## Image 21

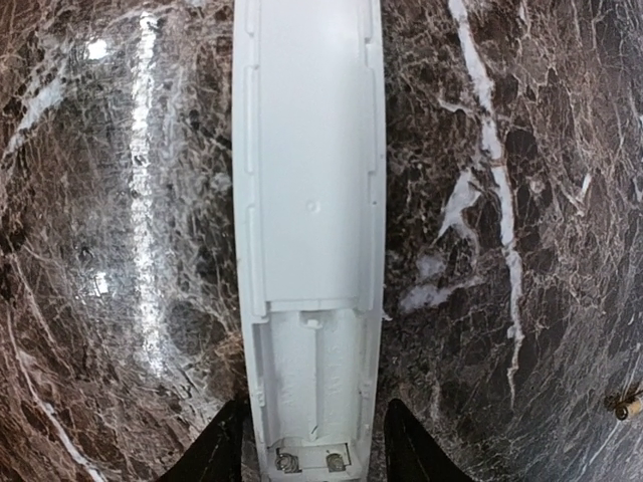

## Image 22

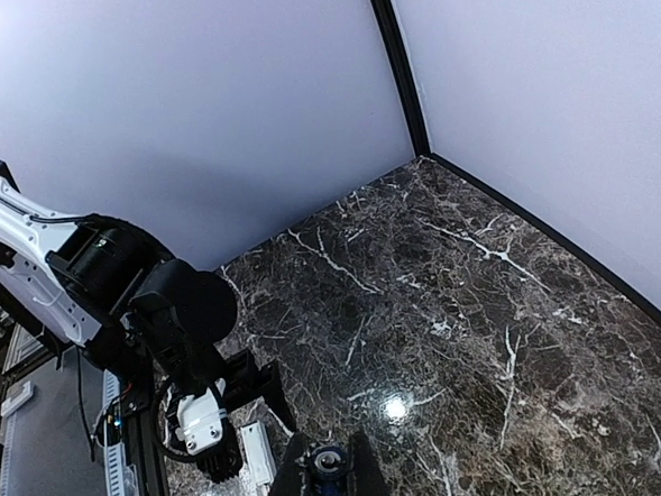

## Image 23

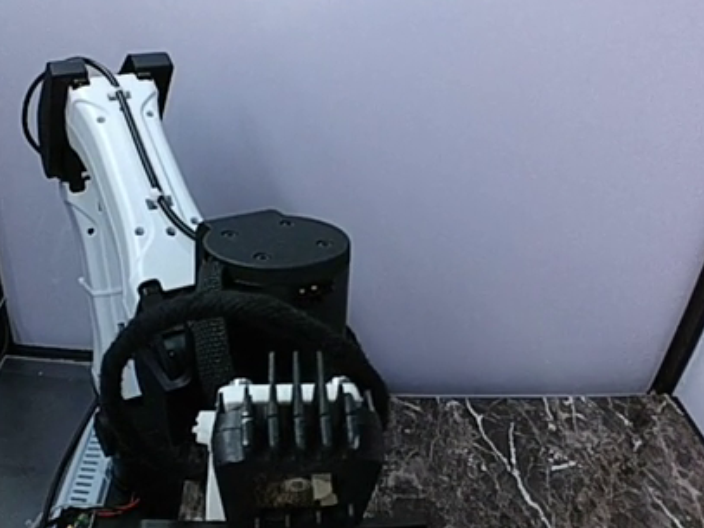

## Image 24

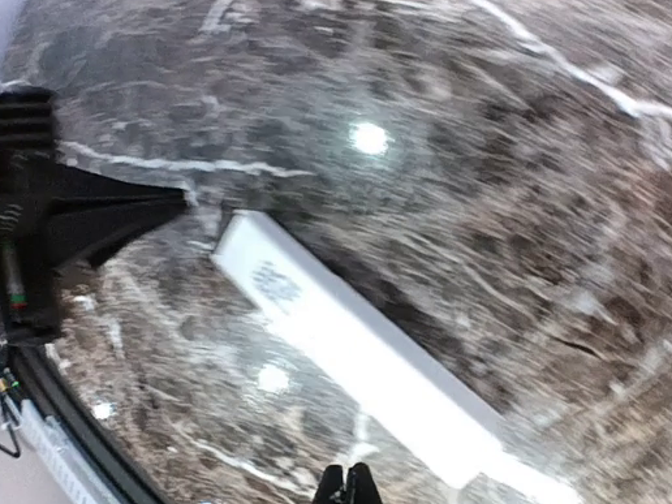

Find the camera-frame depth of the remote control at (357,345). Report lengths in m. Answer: ~0.174 meters.
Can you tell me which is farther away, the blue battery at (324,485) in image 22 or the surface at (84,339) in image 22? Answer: The surface at (84,339) in image 22.
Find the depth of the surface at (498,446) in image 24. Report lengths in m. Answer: ~0.149 meters.
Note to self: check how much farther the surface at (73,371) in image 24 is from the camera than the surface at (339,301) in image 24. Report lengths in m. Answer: ~0.142 meters.
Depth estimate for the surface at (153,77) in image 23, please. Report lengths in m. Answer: ~0.398 meters.
